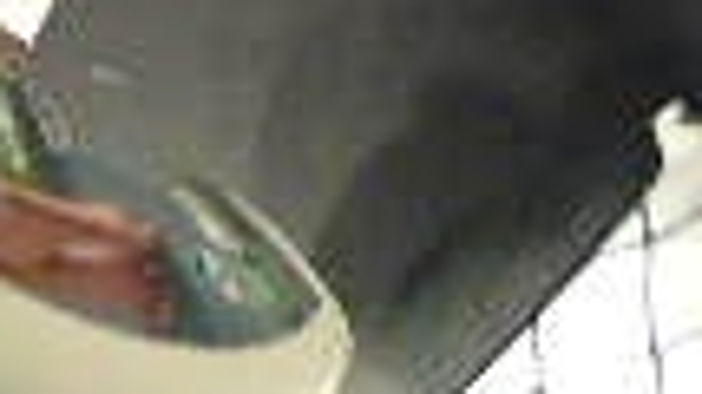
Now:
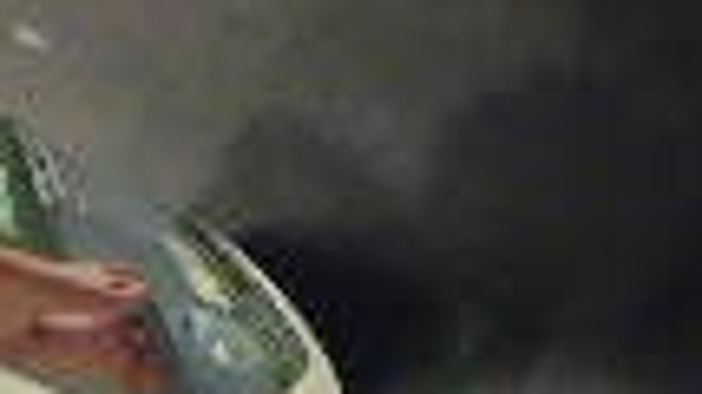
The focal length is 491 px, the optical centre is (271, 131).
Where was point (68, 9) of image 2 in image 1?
[132, 53]
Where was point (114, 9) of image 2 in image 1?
[170, 49]
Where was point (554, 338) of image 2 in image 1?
[492, 209]
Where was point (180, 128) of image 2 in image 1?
[241, 125]
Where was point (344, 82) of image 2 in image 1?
[343, 77]
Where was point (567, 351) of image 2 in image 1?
[501, 216]
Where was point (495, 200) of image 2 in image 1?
[446, 135]
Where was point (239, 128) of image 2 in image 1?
[281, 118]
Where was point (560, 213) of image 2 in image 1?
[486, 136]
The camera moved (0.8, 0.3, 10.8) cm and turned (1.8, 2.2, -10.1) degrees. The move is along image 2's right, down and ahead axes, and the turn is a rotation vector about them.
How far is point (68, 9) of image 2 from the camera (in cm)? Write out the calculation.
In image 1: (132, 53)
Lens distortion: too large to triangulate
Depth ≈ 29.2 cm
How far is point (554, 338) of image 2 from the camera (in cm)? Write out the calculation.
In image 1: (492, 209)
Lens distortion: too large to triangulate
Depth ≈ 12.8 cm
